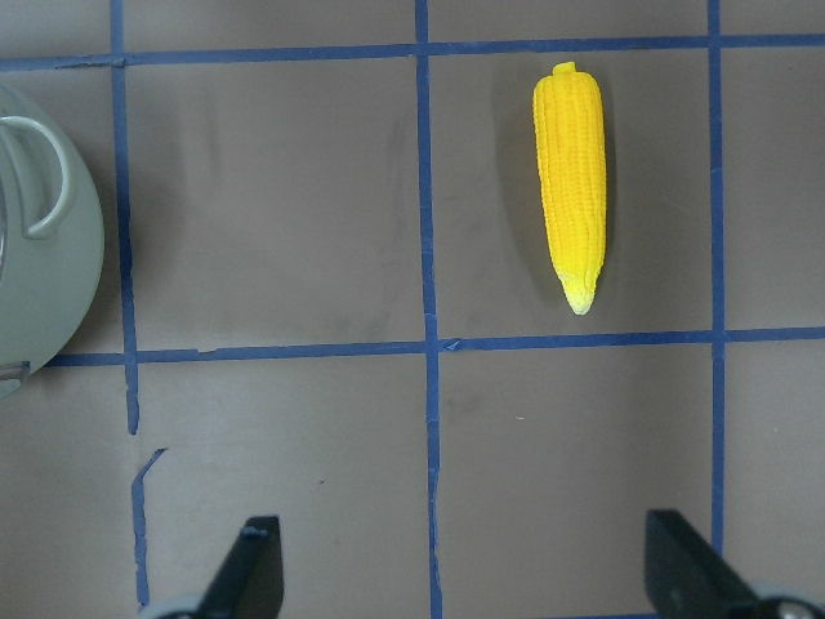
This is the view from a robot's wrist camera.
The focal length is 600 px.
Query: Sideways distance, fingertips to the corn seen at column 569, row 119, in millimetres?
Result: right by 98 mm
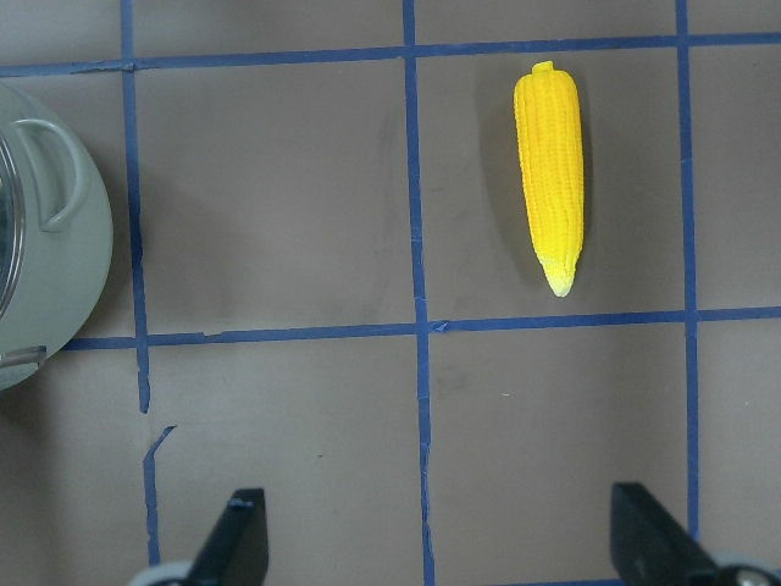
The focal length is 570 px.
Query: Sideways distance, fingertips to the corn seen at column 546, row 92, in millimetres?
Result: right by 105 mm
